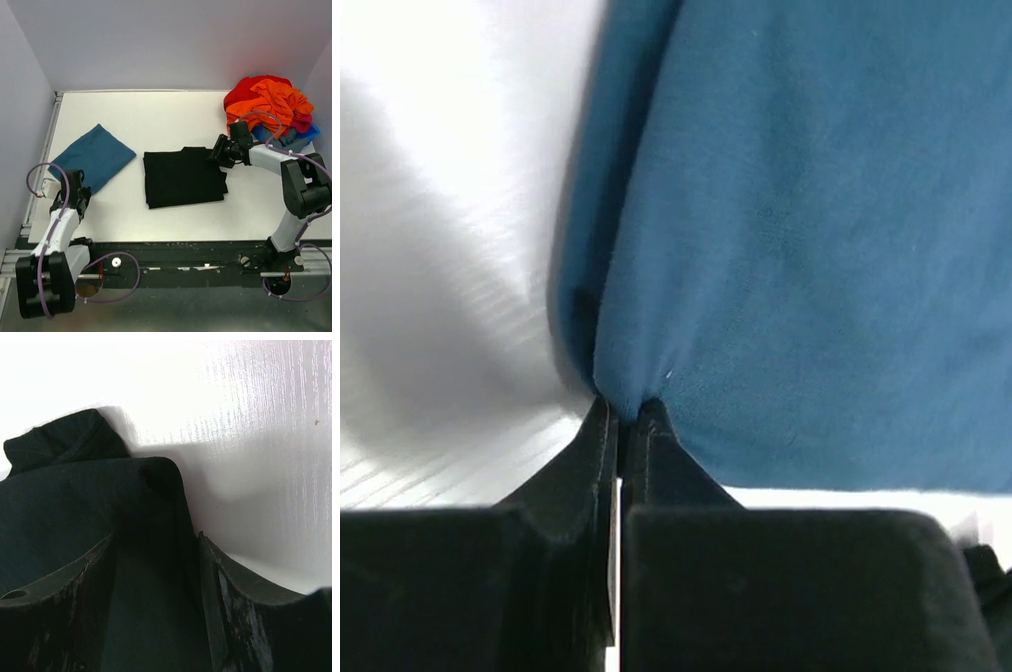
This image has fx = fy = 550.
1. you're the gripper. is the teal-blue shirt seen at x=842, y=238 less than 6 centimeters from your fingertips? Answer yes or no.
No
